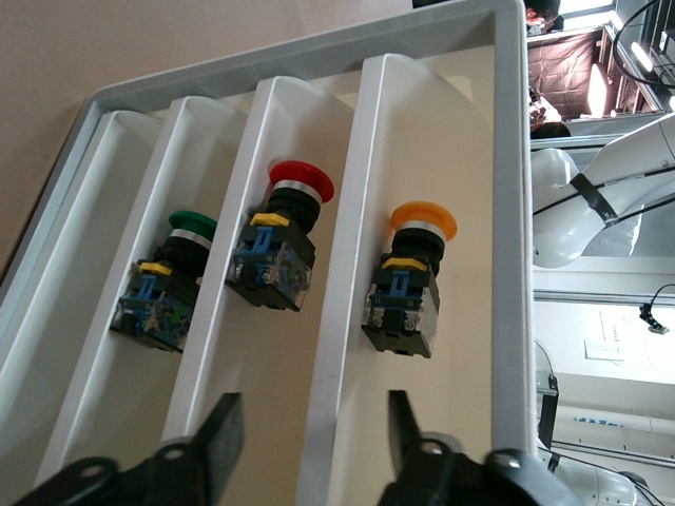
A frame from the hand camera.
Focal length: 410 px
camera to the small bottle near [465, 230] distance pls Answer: The camera can't see the small bottle from here.
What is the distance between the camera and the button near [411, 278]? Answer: 192 mm.
